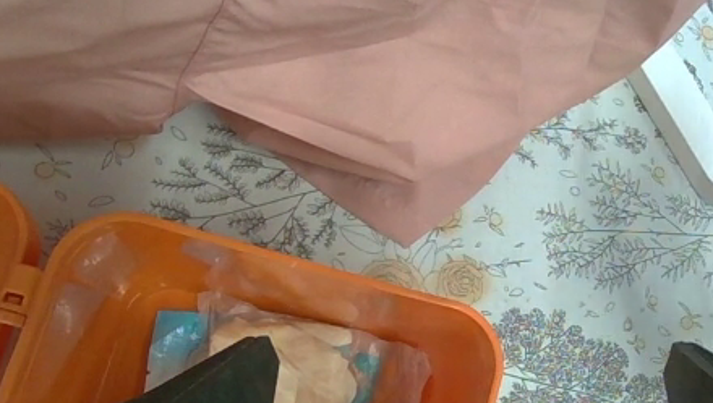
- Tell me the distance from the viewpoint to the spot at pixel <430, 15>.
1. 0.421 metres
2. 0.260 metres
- 2. 0.260 metres
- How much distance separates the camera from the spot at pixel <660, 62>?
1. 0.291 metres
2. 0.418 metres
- 2. 0.418 metres
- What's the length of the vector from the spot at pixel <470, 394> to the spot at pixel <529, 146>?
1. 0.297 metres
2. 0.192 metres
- 2. 0.192 metres
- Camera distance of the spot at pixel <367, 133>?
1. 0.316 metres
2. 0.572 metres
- 1. 0.316 metres
